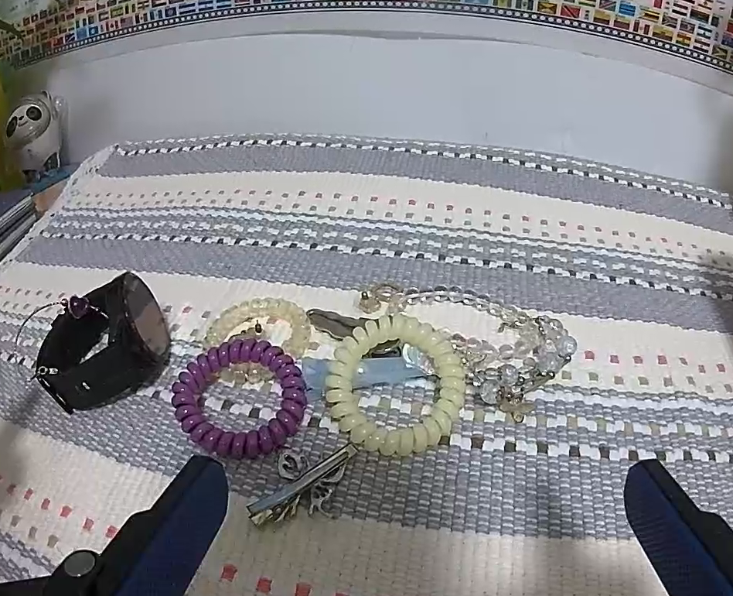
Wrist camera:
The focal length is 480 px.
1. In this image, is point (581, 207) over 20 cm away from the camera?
Yes.
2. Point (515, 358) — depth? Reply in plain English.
Point (515, 358) lies at roughly 20.7 cm from the camera.
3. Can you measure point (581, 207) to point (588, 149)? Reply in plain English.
Taking depth into account, point (581, 207) and point (588, 149) are 7.6 cm apart.
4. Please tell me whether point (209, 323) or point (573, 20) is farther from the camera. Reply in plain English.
Of the two, point (209, 323) and point (573, 20), the farther is point (573, 20).
